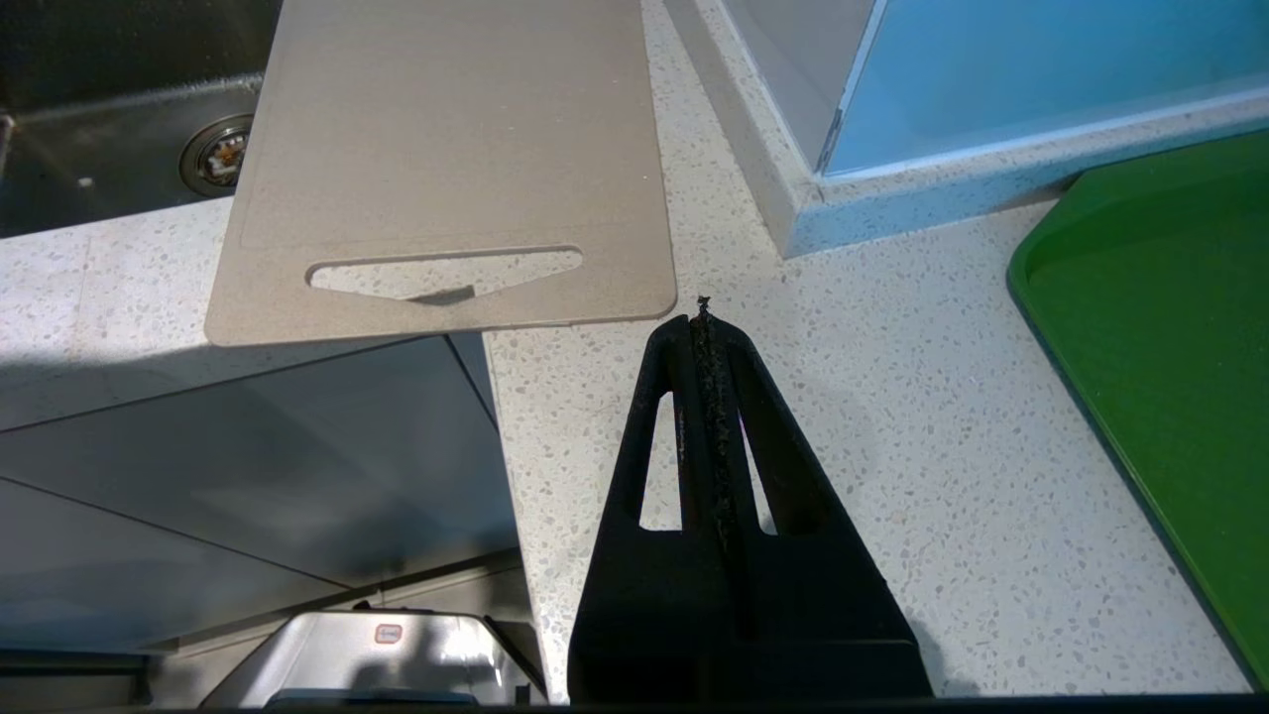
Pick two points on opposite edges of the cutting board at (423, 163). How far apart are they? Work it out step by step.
Actual span ≈ 25.4 cm
Opposite edges: (241, 174), (659, 149)
Span in the image = √((659 - 241)² + (174 - 149)²) = 419 px
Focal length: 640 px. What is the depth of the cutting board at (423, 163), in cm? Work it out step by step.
Depth = focal length × actual span / span in the image = 640 × 25.4 / 419 = 38.8 cm
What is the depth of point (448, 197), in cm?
37.6
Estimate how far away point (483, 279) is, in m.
0.355
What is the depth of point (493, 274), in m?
0.356
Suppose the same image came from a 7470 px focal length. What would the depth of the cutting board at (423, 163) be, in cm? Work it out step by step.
Depth = focal length × actual span / span in the image = 7470 × 25.4 / 419 = 452.8 cm
